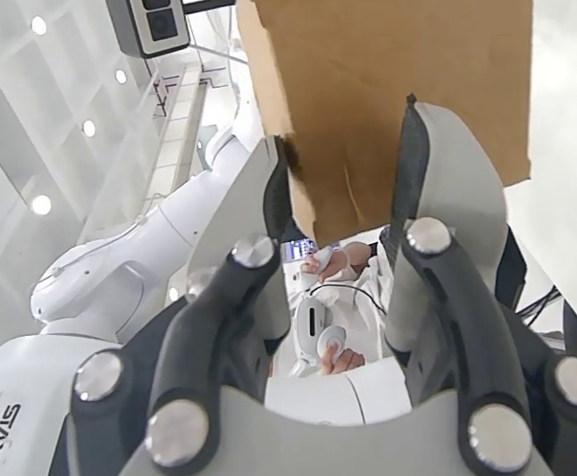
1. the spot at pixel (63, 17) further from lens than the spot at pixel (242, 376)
Yes
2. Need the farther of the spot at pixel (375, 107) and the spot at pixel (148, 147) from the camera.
The spot at pixel (148, 147)
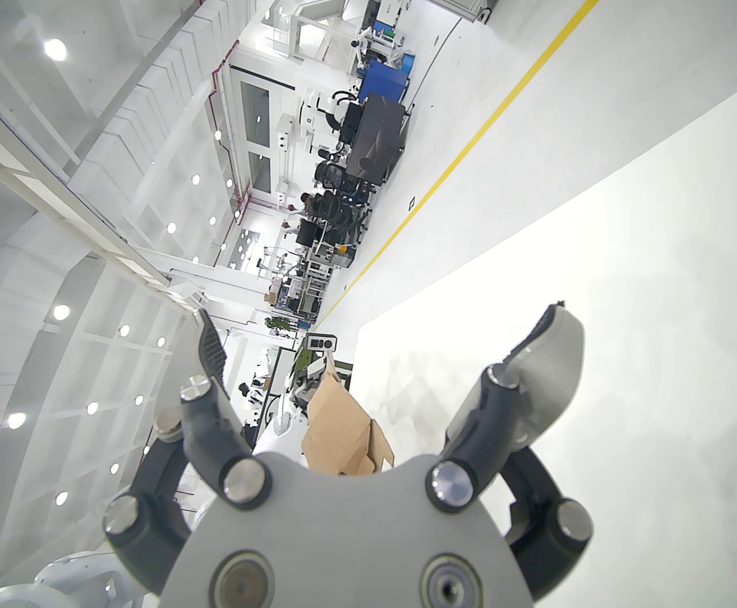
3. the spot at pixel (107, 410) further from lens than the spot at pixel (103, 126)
Yes
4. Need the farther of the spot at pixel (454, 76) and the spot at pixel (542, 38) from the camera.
The spot at pixel (454, 76)
